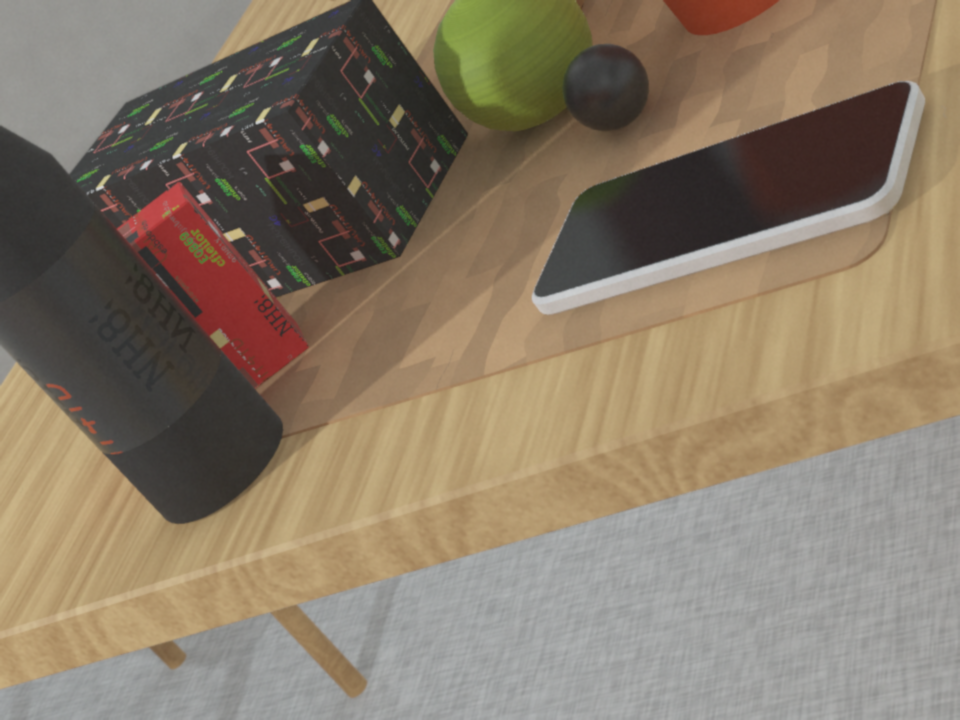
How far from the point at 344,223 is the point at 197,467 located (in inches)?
5.41

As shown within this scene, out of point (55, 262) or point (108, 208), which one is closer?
point (55, 262)

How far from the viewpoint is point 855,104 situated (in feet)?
1.981

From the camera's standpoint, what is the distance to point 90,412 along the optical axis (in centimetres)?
64.8

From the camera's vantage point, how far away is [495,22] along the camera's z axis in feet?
2.382

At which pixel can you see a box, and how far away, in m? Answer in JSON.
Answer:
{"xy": [290, 148], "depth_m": 0.724}

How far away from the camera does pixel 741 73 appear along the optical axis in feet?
2.268

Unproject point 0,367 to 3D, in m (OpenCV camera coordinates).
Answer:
(-0.941, 0.015, 3.458)

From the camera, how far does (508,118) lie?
2.439ft

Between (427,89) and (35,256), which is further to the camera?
(427,89)

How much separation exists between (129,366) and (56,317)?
0.032 metres

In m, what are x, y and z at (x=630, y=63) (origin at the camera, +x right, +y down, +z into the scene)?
(0.060, -0.117, 0.698)

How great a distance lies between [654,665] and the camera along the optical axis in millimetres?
1773

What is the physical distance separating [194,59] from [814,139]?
3.325 metres

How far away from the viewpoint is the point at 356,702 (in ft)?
6.630

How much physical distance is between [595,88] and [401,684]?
1.392m

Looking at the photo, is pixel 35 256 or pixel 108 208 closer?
pixel 35 256

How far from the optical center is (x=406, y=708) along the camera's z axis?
195.8 centimetres
